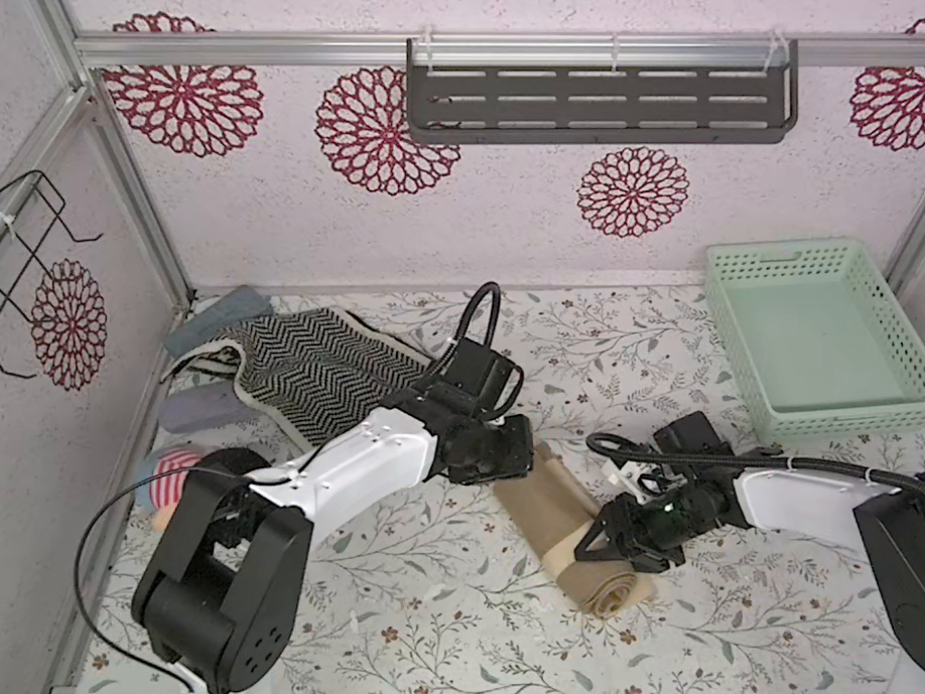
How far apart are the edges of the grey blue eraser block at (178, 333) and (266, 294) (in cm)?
14.6
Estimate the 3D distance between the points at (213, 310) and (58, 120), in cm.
35.1
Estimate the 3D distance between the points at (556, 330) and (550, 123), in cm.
34.9
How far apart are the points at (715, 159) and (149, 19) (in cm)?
78.2
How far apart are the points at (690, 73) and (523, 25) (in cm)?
22.3
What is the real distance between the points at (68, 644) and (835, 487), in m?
0.89
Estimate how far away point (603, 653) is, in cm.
87.1
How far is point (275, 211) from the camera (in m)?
1.15
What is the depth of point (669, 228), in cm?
120.3
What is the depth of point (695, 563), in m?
0.94
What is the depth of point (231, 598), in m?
0.48
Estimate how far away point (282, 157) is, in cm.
108.4
